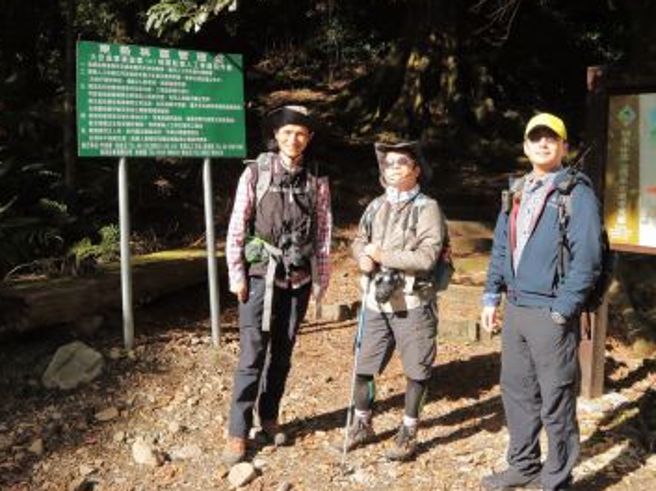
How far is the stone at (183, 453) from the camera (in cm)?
449.2
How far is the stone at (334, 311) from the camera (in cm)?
700.0
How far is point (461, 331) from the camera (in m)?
6.547
